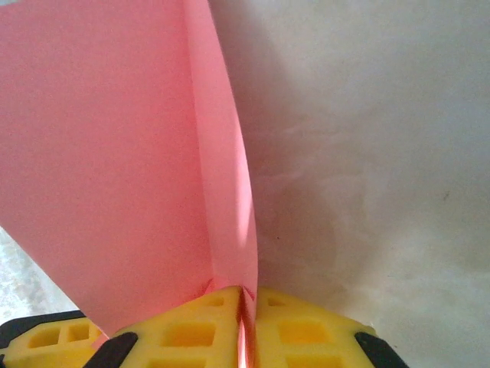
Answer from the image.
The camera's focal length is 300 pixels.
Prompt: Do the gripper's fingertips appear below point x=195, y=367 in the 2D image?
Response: no

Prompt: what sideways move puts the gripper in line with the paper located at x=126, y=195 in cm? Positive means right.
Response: -3.8

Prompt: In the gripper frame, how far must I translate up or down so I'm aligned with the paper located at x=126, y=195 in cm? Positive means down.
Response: -2.8

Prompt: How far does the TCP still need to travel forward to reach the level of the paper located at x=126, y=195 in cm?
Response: 1.7

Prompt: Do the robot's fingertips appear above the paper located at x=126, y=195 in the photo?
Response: no

